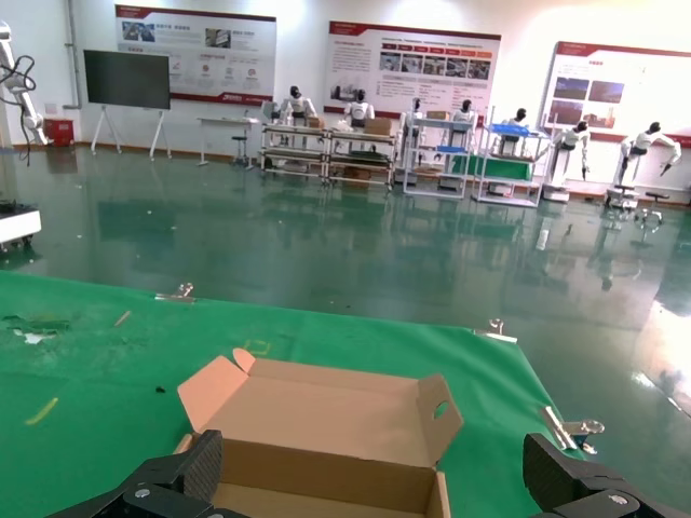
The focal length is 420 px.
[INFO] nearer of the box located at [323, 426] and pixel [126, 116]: box located at [323, 426]
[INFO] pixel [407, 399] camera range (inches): 22
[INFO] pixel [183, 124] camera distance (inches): 237
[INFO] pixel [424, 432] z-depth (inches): 19
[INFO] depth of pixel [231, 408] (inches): 20
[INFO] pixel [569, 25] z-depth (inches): 201
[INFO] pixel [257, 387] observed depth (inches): 22
